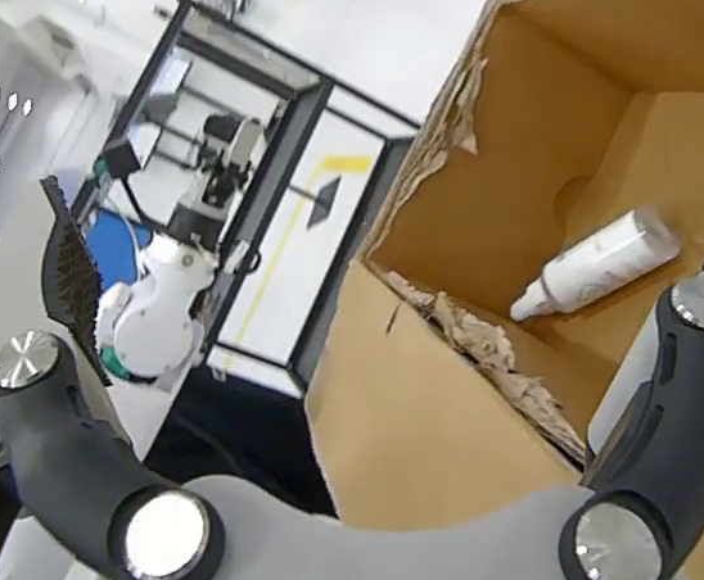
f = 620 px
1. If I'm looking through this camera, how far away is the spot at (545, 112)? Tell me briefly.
It's about 46.7 centimeters away.
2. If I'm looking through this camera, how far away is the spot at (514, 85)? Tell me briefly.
It's about 45.0 centimeters away.
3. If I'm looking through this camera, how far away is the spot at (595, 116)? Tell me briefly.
It's about 48.1 centimeters away.
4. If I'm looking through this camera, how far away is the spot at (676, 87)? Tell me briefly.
It's about 43.0 centimeters away.
